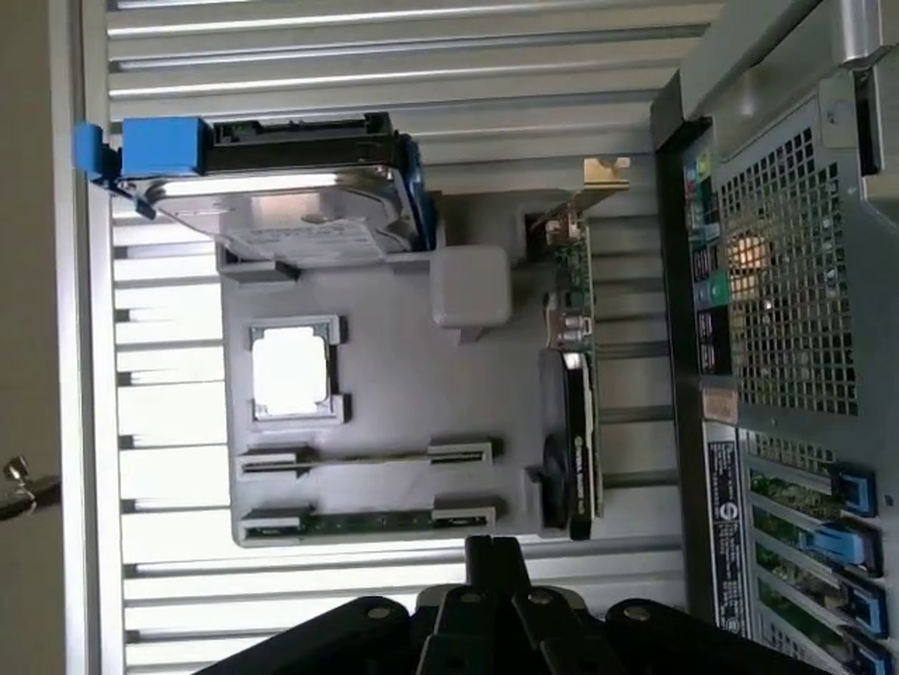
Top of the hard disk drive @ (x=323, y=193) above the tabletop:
16.2 centimeters
